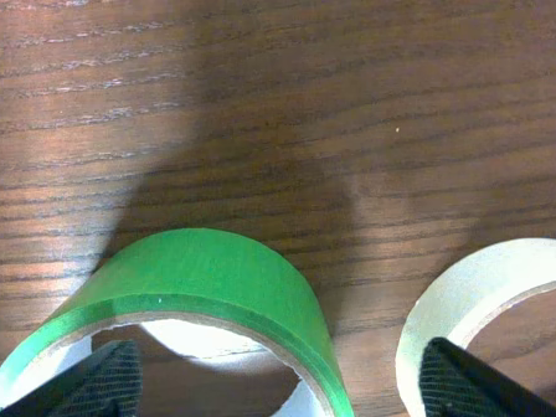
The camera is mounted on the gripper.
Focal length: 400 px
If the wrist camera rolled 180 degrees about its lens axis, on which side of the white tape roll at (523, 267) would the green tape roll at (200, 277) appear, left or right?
Right

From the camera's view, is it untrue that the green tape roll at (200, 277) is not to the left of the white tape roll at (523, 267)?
Yes

